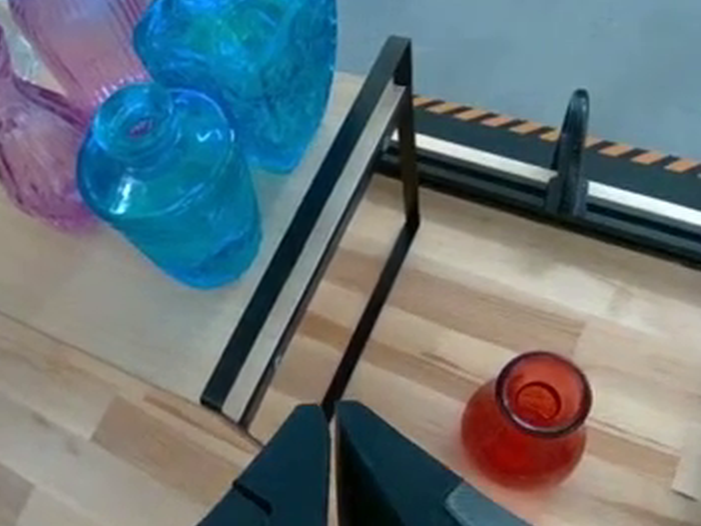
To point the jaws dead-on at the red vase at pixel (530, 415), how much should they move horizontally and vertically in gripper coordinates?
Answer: The sideways and vertical offset from the gripper's axis to the red vase at pixel (530, 415) is 12.1 centimeters to the right and 10.4 centimeters down.
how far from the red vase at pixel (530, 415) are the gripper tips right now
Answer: Around 24.9 centimeters to the red vase at pixel (530, 415).
